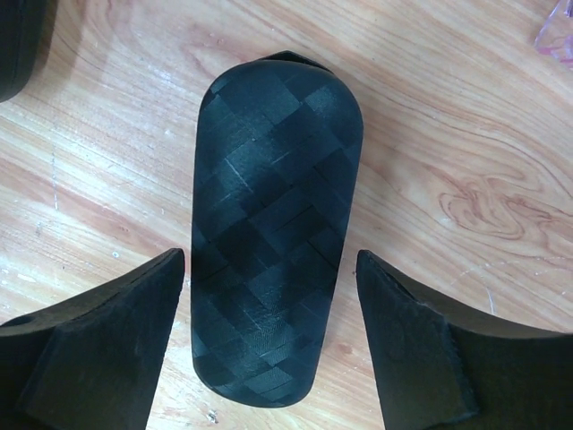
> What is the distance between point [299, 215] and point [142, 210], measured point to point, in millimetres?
87
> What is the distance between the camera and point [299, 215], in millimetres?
121
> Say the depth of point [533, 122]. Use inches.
5.7
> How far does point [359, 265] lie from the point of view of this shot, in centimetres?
14.3
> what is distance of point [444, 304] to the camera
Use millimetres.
87
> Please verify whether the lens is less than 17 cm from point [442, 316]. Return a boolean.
True
